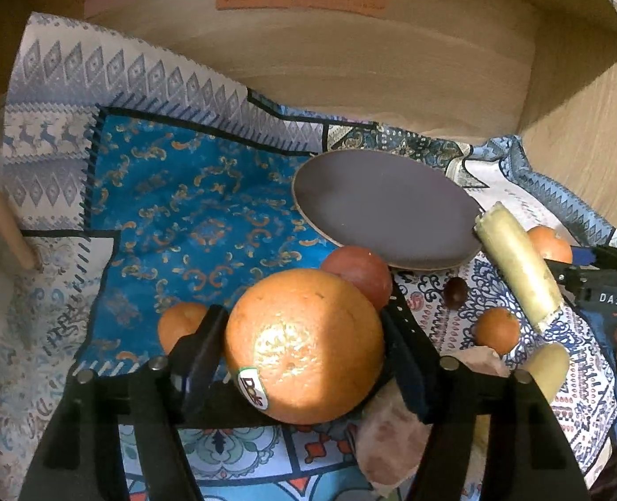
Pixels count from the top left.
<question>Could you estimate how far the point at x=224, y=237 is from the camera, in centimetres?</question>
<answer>Roughly 21.5 centimetres.</answer>
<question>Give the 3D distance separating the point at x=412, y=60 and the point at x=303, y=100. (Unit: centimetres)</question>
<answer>Close to 16.6 centimetres.</answer>
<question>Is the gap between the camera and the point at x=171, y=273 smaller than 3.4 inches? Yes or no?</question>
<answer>No</answer>
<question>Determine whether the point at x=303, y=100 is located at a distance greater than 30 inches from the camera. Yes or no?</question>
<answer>No</answer>
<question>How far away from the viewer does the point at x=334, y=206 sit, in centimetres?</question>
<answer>The depth is 25.2 centimetres.</answer>
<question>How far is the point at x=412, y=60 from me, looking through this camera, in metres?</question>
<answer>0.285 metres.</answer>
